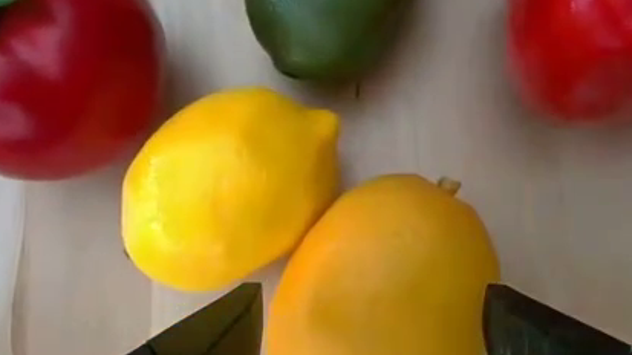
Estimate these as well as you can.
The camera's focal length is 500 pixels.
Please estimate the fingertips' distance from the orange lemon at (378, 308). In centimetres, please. 0.4 cm
